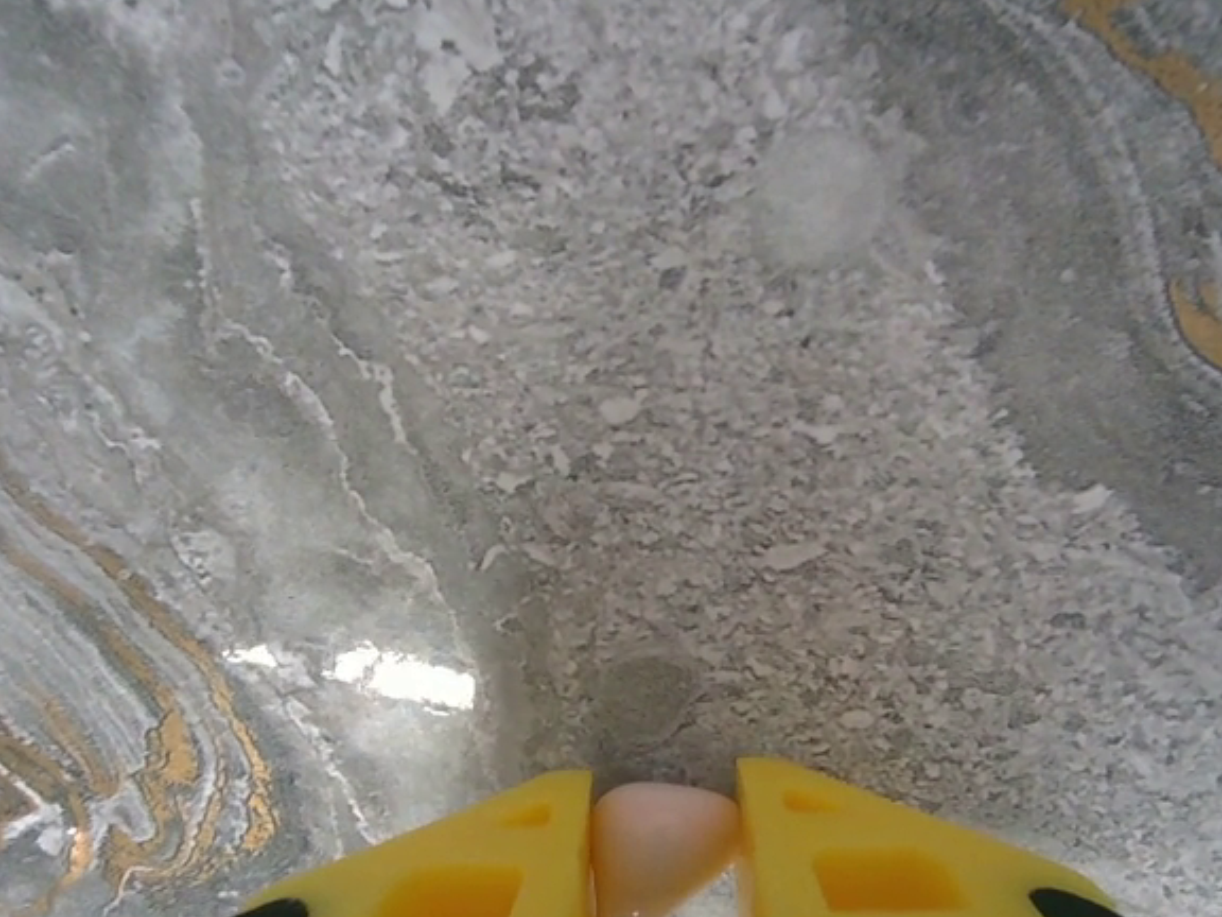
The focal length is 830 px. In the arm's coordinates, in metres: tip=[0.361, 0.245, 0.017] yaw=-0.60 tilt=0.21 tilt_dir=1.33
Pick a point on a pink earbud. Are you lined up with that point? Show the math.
Pink earbud: at (656, 856)
Spot straight below the gripper: (666, 804)
Offset right in the picture ≈ 0.000 m
Offset up in the picture ≈ 0.000 m
Picture right, in the arm's axes = (cos(yaw), sin(yaw)) = (cos(-0.60), sin(-0.60)) = (0.825, -0.565)
Picture up, in the arm's axes = (-sin(yaw), cos(yaw)) = (0.565, 0.825)
Move = offset right × picture right + offset up × picture up = 0.000 × (0.825, -0.565) + 0.000 × (0.565, 0.825) = (0.000, 0.000) m
Target = tip + move = (0.361, 0.245) + (0.000, 0.000) = (0.361, 0.245) m
Length of the move = √(0.000² + 0.000²) = 0.000 m
Lined up (within 0.02 m)? 0.000 < 0.02, so yes
